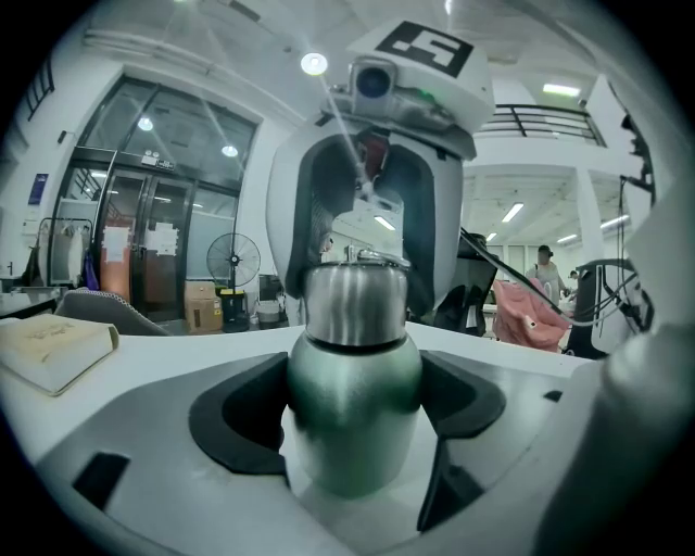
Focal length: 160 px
camera range to the cup located at [354, 375] (m) = 0.063
the surface at [433, 409] depth value (m) = 0.070
distant one of the surface at [209, 228], the surface at [375, 293] = surface at [209, 228]
range to the surface at [289, 364] (m) = 0.079
distance to the surface at [477, 346] minus distance to the surface at [288, 223] (m) = 0.173
